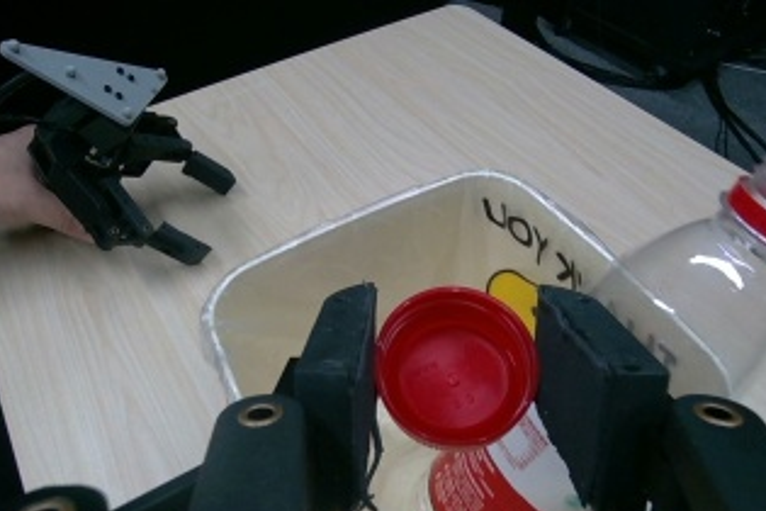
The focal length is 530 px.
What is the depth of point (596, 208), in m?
0.448
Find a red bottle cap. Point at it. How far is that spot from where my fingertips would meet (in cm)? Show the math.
Where the fingertips would meet: pixel (451, 322), depth ≈ 11.2 cm
Red bottle cap: pixel (455, 349), depth ≈ 9.9 cm
Forward = object depth - fingertip depth = 9.9 - 11.2 = -1.3 cm
Right of the fingertips ≈ 0.0 cm
Down from the fingertips ≈ 0.4 cm
Straight-line distance = √(forward² + right² + down²) = √((-1.3)² + 0.0² + 0.4²) = 1.4 cm
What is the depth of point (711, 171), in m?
0.478
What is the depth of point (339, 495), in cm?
7.7
